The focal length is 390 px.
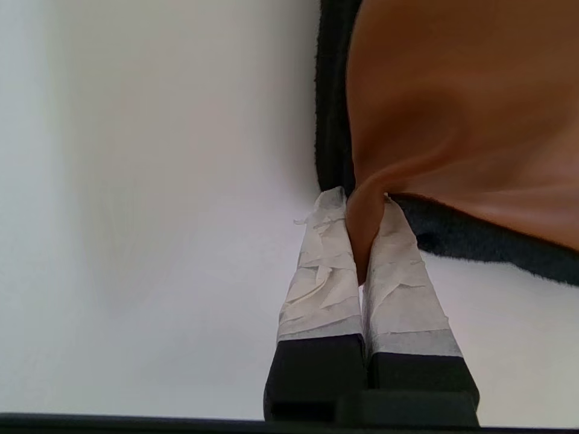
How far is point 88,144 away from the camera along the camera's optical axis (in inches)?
6.29

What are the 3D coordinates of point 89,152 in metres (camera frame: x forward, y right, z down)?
(0.160, -0.078, -0.025)

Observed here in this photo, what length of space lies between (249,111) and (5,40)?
90 mm

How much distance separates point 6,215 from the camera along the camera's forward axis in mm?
159

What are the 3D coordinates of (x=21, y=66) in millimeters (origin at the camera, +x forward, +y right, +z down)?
(152, -98, -55)

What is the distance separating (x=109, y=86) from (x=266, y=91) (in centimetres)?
6.1

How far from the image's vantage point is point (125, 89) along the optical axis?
15.9 centimetres

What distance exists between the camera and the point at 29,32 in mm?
151

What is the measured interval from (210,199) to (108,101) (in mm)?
54

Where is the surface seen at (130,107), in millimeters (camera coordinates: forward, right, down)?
(160, -62, -43)

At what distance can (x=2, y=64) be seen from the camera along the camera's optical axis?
15.1 cm

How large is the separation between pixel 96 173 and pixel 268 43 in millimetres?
86

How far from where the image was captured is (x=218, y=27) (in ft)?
0.52

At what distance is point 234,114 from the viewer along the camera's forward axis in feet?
0.54

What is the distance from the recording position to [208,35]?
0.16 m

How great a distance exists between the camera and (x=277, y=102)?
0.17 m

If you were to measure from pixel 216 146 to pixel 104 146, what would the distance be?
0.04 m
